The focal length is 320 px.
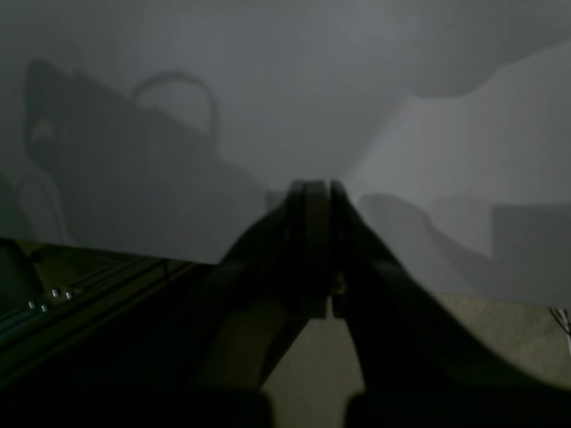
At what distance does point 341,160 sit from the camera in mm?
170

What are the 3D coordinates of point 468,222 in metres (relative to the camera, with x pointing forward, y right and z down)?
(0.148, 0.088, 0.004)

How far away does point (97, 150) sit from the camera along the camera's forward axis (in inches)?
9.88

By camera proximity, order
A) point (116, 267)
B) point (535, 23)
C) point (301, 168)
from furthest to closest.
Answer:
point (116, 267)
point (301, 168)
point (535, 23)

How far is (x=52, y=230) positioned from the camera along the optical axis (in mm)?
277

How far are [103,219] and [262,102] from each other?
15.6 cm

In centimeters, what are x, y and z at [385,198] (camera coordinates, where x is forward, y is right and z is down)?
(16.5, 5.3, -0.8)

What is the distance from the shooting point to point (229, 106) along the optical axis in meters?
0.191

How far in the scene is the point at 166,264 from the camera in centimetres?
49.1

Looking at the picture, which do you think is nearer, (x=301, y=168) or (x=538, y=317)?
(x=301, y=168)

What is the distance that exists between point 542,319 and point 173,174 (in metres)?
0.719

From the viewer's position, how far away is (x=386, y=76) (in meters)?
0.144

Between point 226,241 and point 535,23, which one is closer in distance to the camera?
point 535,23

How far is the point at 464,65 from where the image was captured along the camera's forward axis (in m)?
0.127

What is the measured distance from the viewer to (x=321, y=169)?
0.583 ft

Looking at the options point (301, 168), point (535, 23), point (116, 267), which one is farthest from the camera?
point (116, 267)

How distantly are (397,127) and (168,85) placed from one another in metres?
0.142

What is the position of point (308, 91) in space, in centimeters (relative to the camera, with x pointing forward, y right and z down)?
(16.5, 1.2, -6.2)

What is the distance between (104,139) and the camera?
0.245 meters

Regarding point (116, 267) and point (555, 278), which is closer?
point (555, 278)

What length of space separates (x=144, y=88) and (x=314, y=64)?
11.9cm

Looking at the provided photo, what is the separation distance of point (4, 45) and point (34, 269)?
59.1cm

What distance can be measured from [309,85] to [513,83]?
9.0 centimetres
